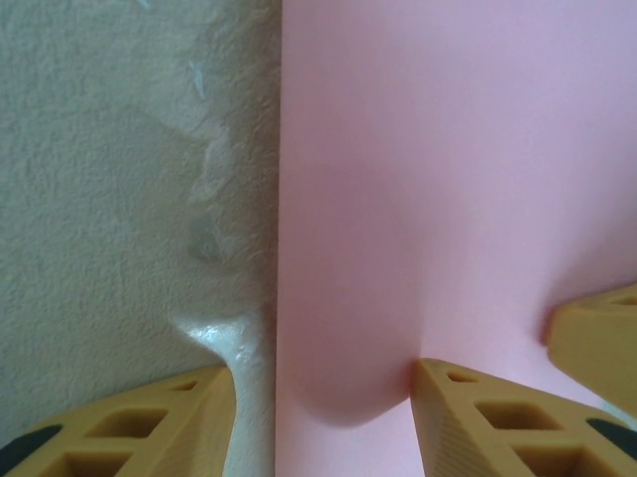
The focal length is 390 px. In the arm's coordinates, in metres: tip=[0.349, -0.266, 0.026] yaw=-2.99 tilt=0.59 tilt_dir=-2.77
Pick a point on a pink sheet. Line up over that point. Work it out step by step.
Pink sheet: at (459, 134)
Going straight down, the gripper lands at: (311, 371)
Error right in the image ≈ 0.031 m
Error up in the image ≈ 0.057 m
Image right, in the arm's axes = (cos(yaw), sin(yaw)) = (cos(-2.99), sin(-2.99)) = (-0.989, -0.151)
Image up, in the arm's axes = (-sin(yaw), cos(yaw)) = (0.151, -0.989)
Move = error right × image right + error up × image up = 0.031 × (-0.989, -0.151) + 0.057 × (0.151, -0.989) = (-0.022, -0.061) m
New position = tip + move = (0.349, -0.266) + (-0.022, -0.061) = (0.327, -0.327) m
Length of the move = √((-0.022)² + (-0.061)²) = 0.065 m
Lined up before the move (within 0.02 m)? 0.065 ≥ 0.02, so no
